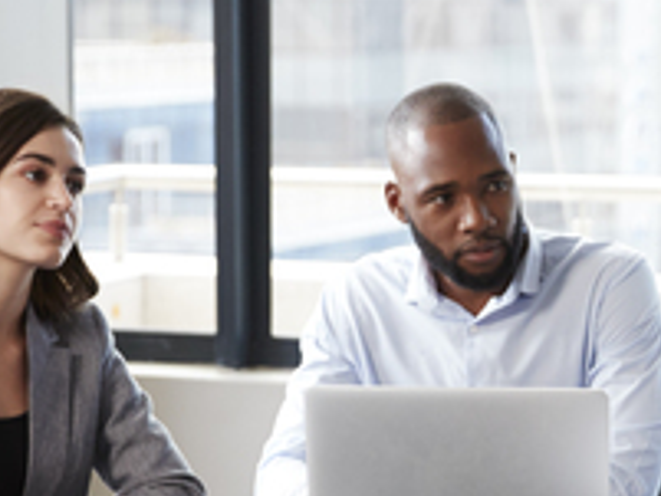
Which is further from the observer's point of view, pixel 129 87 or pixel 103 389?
pixel 129 87

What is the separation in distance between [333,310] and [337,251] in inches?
54.0

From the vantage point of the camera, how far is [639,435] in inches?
103

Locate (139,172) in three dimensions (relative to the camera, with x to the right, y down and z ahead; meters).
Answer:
(-0.47, -0.19, 4.41)

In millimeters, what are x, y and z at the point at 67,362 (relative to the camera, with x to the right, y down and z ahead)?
(-390, 173, 2666)

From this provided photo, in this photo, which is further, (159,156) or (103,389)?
(159,156)

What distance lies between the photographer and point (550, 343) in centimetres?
280

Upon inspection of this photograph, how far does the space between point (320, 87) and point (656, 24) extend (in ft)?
2.76

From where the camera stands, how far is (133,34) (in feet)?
14.3

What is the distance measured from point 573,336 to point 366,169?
4.93 ft

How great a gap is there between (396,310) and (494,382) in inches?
8.3

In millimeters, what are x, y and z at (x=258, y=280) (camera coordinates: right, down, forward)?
(-173, 81, 4275)

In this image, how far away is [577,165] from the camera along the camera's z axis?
406 cm

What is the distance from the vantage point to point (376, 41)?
4.20 metres

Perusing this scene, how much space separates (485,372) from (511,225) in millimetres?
249

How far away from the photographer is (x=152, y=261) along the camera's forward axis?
4.40m

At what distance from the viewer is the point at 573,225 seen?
407 cm

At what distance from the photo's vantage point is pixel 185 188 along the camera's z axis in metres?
4.38

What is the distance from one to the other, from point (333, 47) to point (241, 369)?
81 cm

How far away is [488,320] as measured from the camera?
2.83 meters

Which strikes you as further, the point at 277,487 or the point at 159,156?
the point at 159,156
